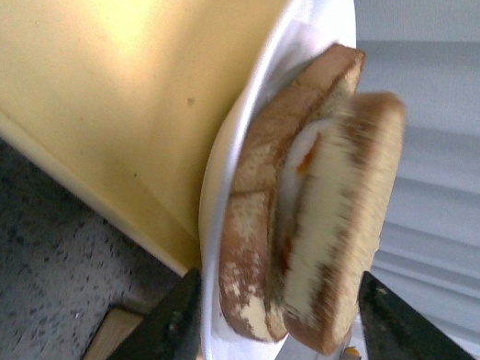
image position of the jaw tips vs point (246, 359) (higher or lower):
higher
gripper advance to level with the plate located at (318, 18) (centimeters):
10
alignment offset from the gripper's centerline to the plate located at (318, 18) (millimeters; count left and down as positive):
-23, -62
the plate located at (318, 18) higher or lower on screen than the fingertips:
higher
